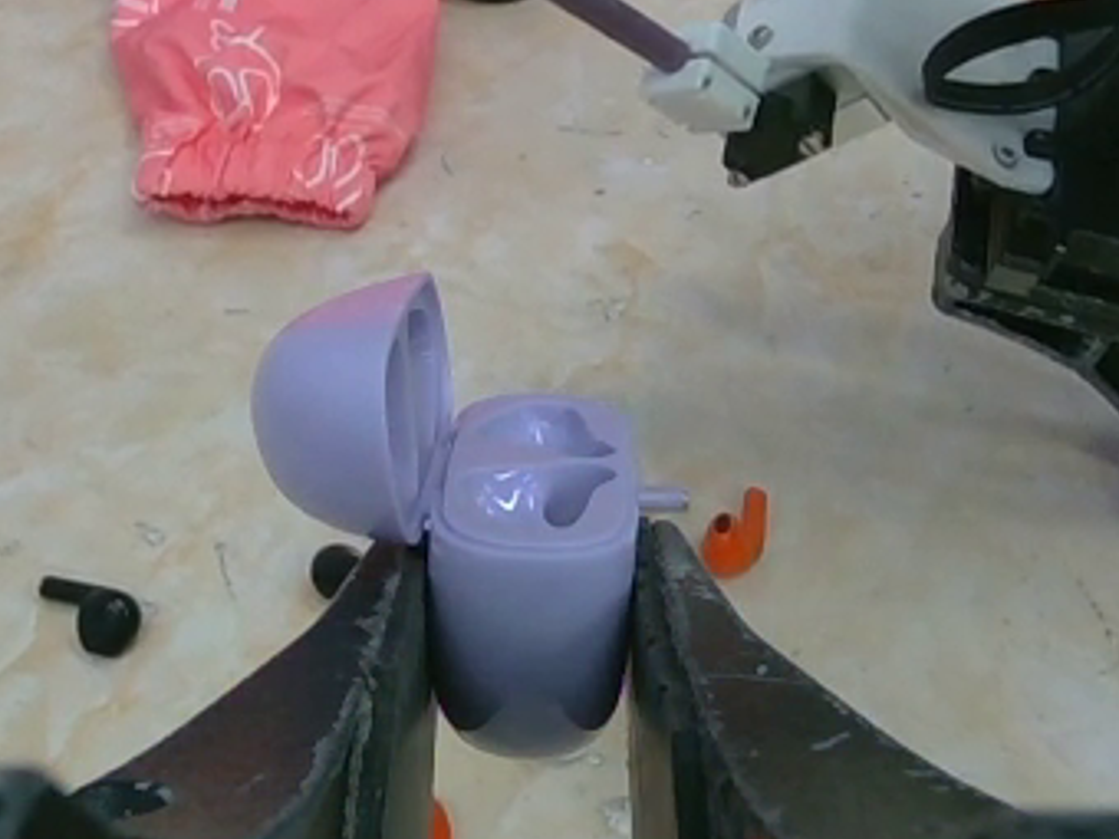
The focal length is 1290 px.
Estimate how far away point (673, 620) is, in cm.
11.4
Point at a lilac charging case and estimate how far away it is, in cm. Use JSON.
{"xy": [518, 485], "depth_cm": 13.0}
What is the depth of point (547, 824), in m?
0.279
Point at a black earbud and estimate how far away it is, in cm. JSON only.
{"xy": [106, 616], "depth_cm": 31.4}
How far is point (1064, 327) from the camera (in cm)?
27.3
